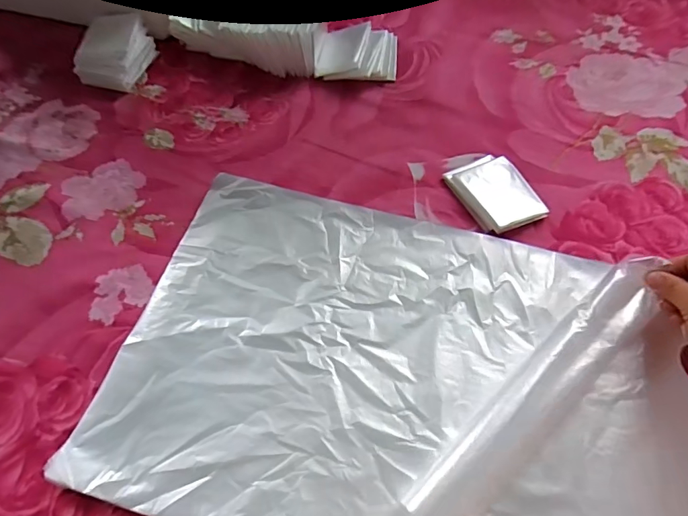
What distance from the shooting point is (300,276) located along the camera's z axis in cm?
42.1

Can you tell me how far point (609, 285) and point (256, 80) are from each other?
1.511 ft

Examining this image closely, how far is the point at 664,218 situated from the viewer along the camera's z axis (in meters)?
0.448

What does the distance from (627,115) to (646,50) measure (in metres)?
0.135

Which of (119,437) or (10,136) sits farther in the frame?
(10,136)

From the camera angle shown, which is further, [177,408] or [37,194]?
[37,194]

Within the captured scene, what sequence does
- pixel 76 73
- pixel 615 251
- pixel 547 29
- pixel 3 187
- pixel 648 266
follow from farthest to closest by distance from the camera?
pixel 547 29 > pixel 76 73 > pixel 3 187 > pixel 615 251 > pixel 648 266

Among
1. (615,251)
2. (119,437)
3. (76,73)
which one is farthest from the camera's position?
(76,73)

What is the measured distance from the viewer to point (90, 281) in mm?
424

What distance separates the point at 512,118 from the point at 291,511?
46.8 cm

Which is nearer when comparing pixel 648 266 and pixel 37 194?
pixel 648 266

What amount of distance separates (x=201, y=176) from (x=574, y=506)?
1.489 ft

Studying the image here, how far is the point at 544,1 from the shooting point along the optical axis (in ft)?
2.080

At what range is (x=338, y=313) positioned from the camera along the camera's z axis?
0.403 m

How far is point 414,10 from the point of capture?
631 mm

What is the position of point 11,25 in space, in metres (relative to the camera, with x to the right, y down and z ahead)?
(-0.445, -0.310, 0.593)

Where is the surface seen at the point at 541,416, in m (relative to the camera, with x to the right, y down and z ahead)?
(0.149, 0.120, 0.335)

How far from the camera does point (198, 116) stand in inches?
20.94

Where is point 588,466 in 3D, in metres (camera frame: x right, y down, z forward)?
(0.186, 0.159, 0.338)

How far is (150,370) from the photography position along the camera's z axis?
373mm

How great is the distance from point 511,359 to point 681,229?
236 millimetres

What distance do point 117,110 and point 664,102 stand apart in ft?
2.159

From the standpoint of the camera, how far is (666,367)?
372 mm
